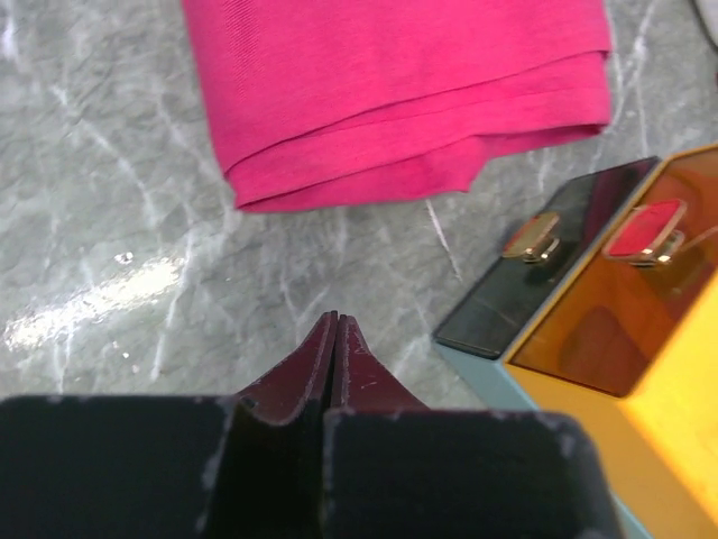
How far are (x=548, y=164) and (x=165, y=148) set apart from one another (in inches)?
10.17

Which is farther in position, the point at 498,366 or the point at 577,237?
the point at 577,237

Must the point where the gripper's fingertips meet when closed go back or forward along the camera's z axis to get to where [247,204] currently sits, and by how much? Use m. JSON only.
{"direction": "forward", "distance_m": 0.087}

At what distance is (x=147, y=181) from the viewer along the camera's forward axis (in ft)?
0.77

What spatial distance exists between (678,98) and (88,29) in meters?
0.43

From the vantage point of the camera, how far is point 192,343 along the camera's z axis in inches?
9.55

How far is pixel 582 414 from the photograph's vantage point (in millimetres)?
184

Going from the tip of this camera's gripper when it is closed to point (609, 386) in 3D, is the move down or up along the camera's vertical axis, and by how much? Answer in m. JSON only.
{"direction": "down", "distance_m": 0.024}

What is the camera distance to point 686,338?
158 mm

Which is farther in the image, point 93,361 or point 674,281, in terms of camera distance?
point 93,361

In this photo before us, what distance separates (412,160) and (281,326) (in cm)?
12.5

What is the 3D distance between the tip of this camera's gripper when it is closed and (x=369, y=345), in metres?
0.13

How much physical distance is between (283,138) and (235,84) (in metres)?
0.04

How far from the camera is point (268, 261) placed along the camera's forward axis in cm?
25.6

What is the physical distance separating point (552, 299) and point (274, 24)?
0.667 ft

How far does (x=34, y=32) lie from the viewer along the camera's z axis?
0.720 feet

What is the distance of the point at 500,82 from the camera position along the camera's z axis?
27.4cm

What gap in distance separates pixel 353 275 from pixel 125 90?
162mm

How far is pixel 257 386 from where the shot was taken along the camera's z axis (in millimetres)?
85

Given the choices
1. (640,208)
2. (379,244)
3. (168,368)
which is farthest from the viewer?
(379,244)

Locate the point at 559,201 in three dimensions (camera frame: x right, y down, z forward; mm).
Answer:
(142, -50, 307)

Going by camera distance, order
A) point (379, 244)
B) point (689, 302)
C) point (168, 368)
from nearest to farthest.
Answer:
1. point (689, 302)
2. point (168, 368)
3. point (379, 244)

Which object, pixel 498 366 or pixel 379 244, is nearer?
pixel 498 366

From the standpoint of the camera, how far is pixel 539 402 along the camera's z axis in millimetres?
212

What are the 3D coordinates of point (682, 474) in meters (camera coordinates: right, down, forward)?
(0.120, 0.074, 0.160)

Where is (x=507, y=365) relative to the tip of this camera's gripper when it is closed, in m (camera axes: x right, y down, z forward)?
(0.079, 0.028, 0.064)

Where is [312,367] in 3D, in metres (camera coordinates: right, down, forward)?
(-0.010, 0.021, 0.095)
